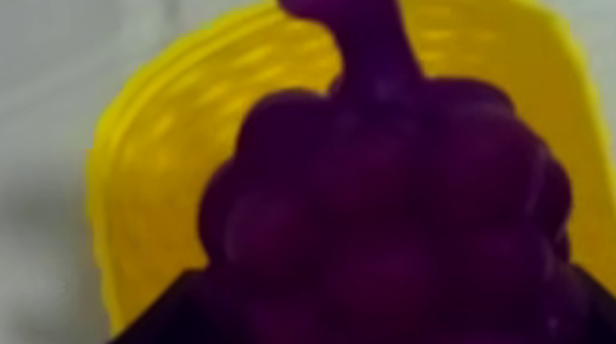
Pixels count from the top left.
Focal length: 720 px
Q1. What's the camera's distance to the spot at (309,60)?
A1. Roughly 0.327 metres.

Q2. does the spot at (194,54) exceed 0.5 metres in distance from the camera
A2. No

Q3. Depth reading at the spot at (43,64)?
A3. That's 0.410 metres.

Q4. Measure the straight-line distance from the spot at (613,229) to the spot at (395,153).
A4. My estimate is 0.166 metres.

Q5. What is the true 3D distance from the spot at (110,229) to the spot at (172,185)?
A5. Somewhere around 0.059 metres.

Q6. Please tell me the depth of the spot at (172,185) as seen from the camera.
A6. Its depth is about 0.326 metres.

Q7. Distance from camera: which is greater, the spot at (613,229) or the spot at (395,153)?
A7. The spot at (613,229) is deeper.

